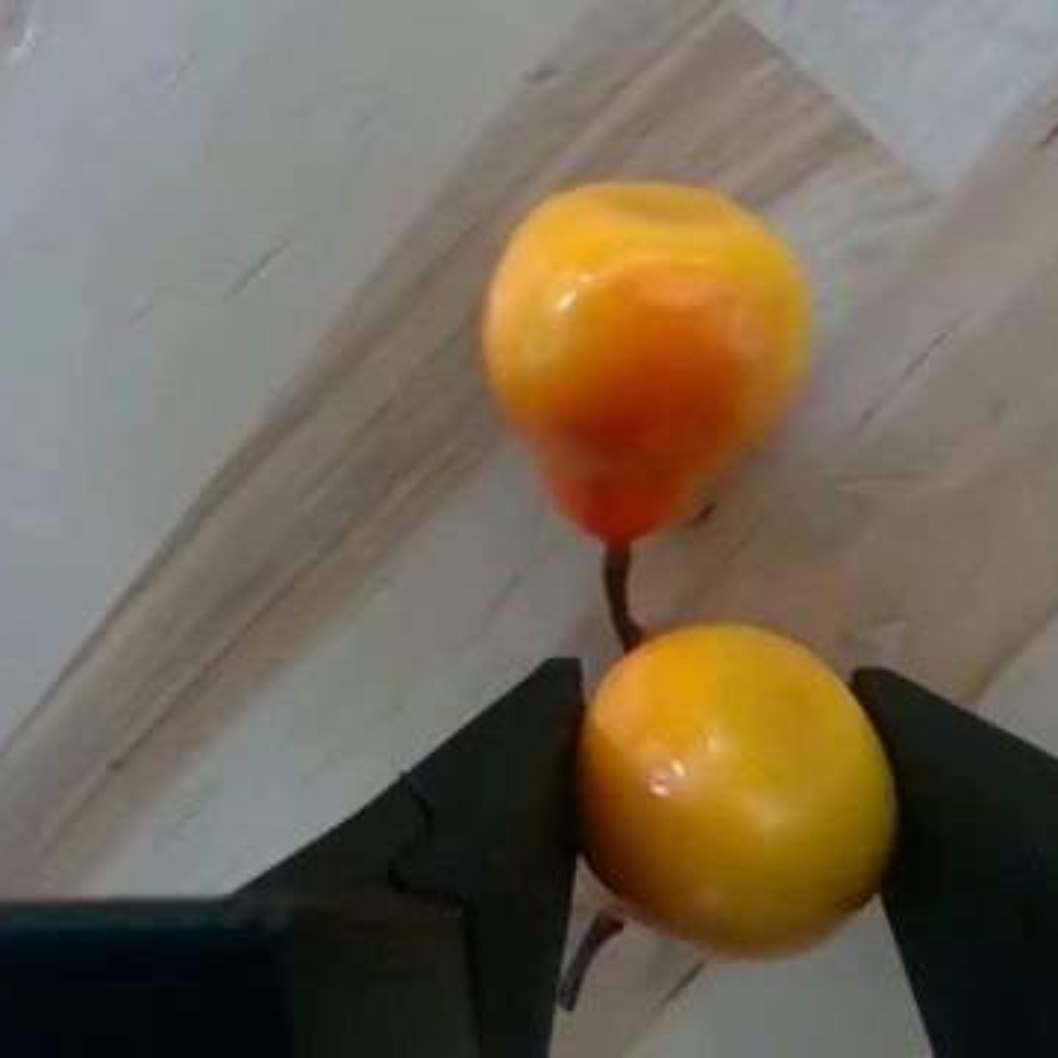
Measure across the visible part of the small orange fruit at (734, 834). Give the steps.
Actual size ≈ 2.6 cm
Endpoints: (725, 957), (750, 626)
Size in pixels = √((750 - 725)² + (957 - 626)²) = 332 px
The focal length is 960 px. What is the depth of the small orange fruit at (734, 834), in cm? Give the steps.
Distance from the camera = focal length · actual size / size in pixels = 960 · 2.6 / 332 = 7.5 cm
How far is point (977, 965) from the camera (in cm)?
7.5
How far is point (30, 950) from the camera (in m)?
0.035
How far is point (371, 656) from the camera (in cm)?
11.1
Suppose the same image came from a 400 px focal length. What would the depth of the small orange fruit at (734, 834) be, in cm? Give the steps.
Distance from the camera = focal length · actual size / size in pixels = 400 · 2.6 / 332 = 3.1 cm
